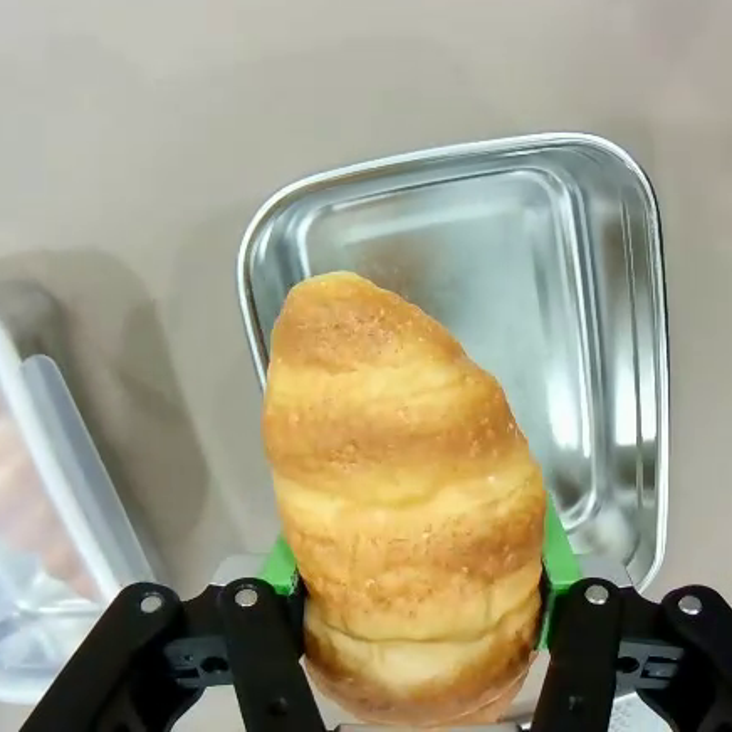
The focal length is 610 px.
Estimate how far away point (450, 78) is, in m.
0.209
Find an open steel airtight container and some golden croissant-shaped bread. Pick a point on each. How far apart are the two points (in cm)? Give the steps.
Open steel airtight container: pixel (590, 296), depth ≈ 22.5 cm
Golden croissant-shaped bread: pixel (397, 481), depth ≈ 9.8 cm
Gap across the image ≈ 7.9 cm
Depth gap = 22.5 - 9.8 = 12.7 cm
Straight-line distance = √(gap across the image² + depth gap²) = √(7.9² + 12.7²) = 15.0 cm
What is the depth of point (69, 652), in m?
0.235
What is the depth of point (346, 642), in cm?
9.9
